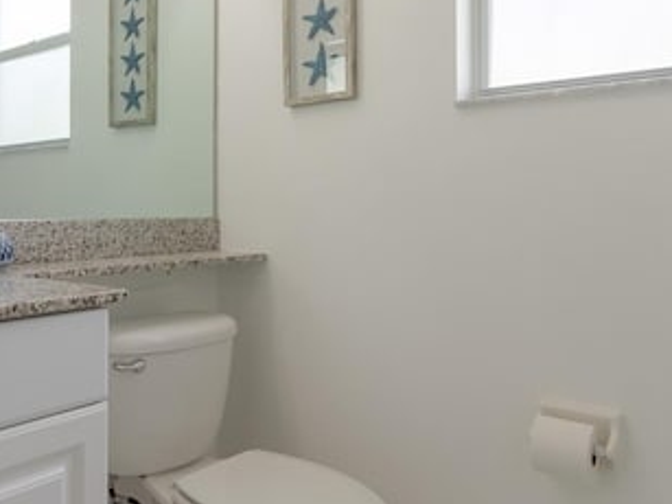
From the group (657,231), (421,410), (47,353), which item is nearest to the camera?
(47,353)

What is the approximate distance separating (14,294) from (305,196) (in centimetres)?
97

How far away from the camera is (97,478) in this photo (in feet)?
3.42

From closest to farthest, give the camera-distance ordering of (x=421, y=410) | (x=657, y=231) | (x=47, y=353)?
1. (x=47, y=353)
2. (x=657, y=231)
3. (x=421, y=410)

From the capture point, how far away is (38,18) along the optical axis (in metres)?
1.64

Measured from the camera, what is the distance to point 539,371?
1.53m

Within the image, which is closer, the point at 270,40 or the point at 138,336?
the point at 138,336

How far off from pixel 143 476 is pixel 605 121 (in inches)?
50.6

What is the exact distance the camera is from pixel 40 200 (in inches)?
62.6

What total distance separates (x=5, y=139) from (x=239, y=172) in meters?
0.68

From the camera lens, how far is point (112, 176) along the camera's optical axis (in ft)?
5.90

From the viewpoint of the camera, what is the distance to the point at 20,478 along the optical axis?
935mm

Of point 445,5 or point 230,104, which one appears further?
point 230,104

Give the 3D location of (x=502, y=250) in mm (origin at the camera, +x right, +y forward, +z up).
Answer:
(365, 1547, 7)

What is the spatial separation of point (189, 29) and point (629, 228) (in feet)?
4.38

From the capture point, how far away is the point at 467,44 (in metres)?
1.60

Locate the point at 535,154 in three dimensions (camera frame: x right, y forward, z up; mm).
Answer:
(426, 1493, 219)

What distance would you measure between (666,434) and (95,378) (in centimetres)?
112

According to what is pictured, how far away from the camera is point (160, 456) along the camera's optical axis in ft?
4.98

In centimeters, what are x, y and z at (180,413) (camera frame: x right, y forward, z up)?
(-37, 153, -38)

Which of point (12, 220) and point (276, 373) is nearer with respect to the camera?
point (12, 220)

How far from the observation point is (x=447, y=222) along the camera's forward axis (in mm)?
1603

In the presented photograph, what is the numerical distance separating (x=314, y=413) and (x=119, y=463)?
1.87ft
